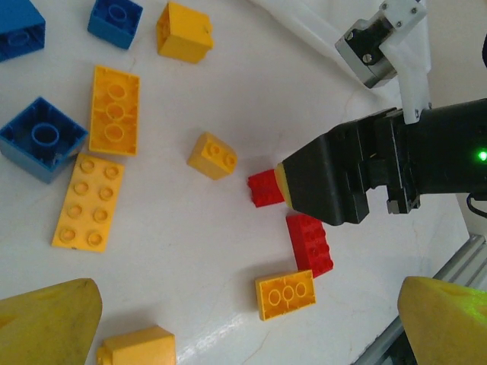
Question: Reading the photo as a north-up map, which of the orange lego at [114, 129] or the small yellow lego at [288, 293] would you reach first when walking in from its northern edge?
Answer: the orange lego

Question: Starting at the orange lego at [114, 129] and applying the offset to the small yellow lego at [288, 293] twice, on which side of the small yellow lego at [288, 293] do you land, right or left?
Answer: right

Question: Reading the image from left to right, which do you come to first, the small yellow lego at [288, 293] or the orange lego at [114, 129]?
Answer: the orange lego

